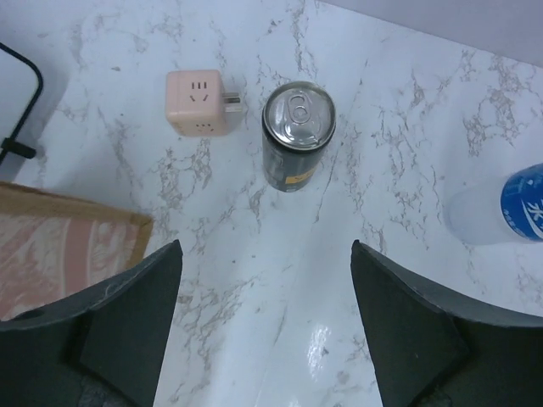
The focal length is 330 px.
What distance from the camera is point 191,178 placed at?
0.39m

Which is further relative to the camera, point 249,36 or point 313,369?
point 249,36

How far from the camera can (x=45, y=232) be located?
20.3 centimetres

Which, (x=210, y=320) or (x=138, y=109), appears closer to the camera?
(x=210, y=320)

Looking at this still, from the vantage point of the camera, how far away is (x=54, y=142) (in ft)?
1.31

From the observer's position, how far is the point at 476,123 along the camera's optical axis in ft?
1.28

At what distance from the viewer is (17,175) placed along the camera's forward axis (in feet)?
1.28

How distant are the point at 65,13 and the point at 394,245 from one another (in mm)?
504

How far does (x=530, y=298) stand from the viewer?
359mm

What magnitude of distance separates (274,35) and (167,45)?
135 millimetres

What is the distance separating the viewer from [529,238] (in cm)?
27.2

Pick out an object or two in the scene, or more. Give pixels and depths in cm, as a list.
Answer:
- plug cube (197,103): 34.2 cm
- black can (299,136): 24.0 cm

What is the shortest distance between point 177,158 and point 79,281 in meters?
0.18

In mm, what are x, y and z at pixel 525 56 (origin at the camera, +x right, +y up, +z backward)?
(307, 178, -394)

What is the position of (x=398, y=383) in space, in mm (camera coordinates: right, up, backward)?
(38, -53, -96)

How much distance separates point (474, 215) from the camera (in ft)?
1.05

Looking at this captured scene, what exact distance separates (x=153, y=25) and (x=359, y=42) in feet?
0.86

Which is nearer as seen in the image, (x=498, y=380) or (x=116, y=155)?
(x=498, y=380)
